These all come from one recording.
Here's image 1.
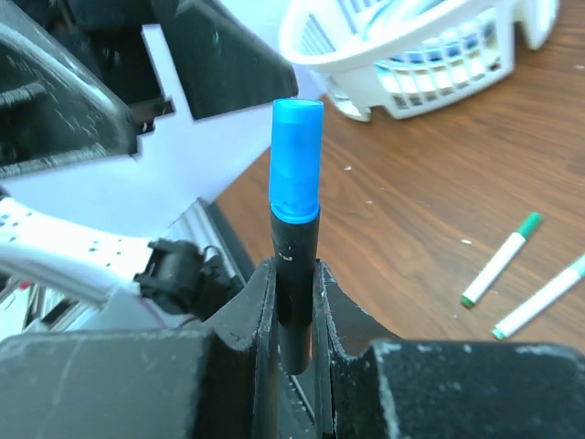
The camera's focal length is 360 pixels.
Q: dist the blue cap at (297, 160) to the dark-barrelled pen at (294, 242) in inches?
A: approx. 1.1 in
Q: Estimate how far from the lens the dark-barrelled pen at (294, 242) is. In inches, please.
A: approx. 4.6 in
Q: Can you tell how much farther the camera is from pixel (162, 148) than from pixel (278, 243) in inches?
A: approx. 22.4 in
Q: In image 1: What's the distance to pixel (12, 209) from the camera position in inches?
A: approx. 16.6 in
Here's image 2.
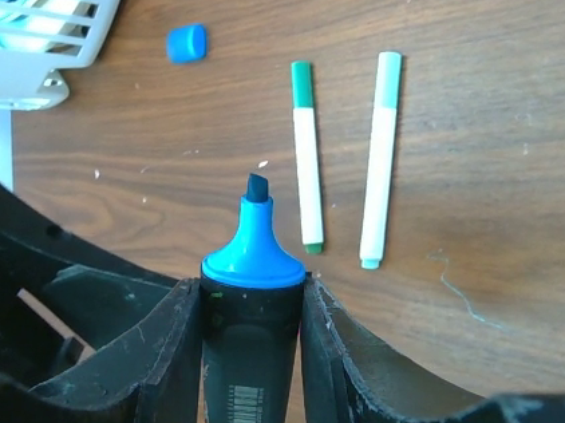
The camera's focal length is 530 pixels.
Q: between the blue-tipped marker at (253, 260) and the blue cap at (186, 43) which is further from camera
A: the blue cap
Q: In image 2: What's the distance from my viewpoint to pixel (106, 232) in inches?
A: approx. 20.5 in
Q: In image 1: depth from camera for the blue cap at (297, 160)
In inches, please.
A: approx. 4.1 in
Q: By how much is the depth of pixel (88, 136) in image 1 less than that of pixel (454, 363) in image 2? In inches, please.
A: 7.1 in
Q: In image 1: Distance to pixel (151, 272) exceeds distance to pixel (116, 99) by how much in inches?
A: approx. 14.1 in
